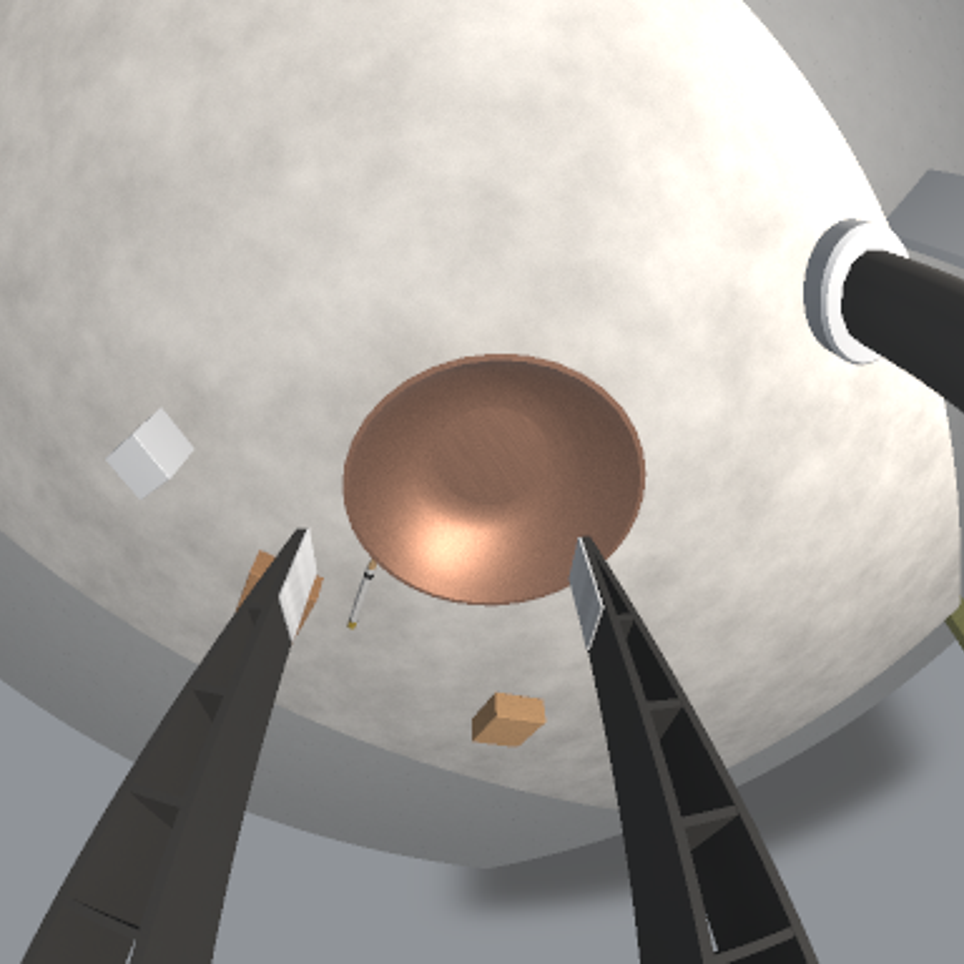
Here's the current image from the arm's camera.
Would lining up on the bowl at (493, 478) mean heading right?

yes

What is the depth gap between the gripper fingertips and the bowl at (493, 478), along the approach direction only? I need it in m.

0.150 metres

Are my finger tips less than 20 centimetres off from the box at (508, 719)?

no

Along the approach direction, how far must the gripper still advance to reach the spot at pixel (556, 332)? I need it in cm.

14.8 centimetres

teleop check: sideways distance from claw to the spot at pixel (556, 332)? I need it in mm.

right: 55 millimetres

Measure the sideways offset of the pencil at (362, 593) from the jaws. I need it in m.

left: 0.063 metres

